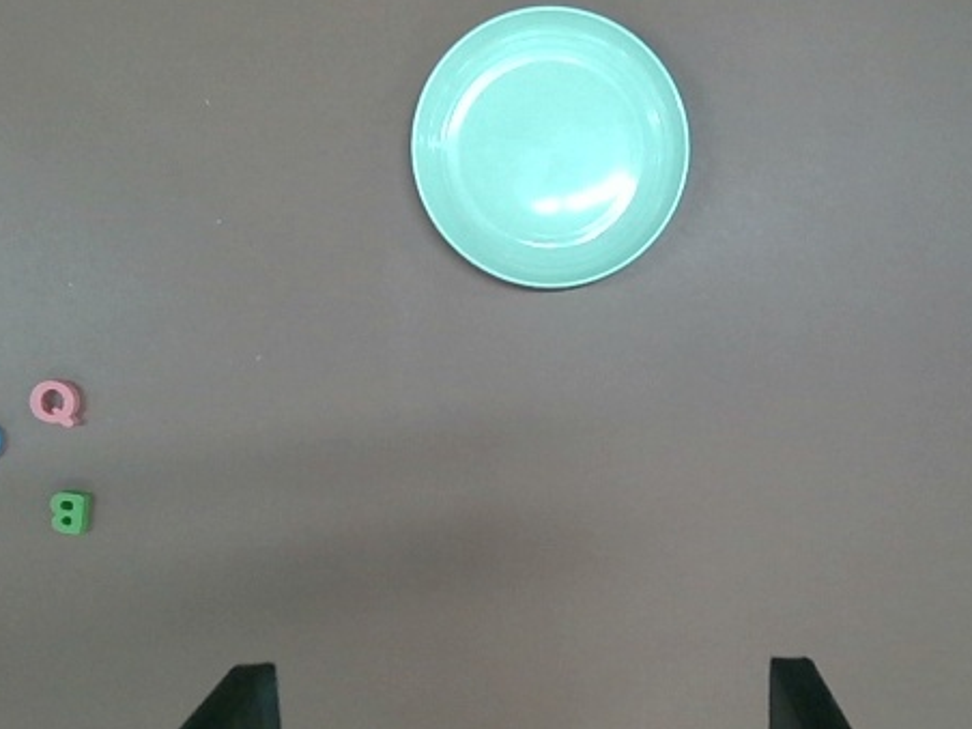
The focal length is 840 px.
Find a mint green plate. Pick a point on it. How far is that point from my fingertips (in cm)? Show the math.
Where the fingertips would meet: at (524, 674), depth ~ 16.4 cm
Mint green plate: at (553, 125), depth ~ 60.6 cm
Forward = object depth - fingertip depth = 60.6 - 16.4 = 44.2 cm
Right of the fingertips ~ -0.8 cm
Down from the fingertips ~ -23.9 cm
Straight-line distance = sqrt(forward**2 + right**2 + down**2) = sqrt(44.2**2 + (-0.8)**2 + (-23.9)**2) = 50.3 cm
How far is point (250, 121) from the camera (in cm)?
60.9
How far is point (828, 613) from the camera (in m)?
0.642
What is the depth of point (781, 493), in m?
0.634
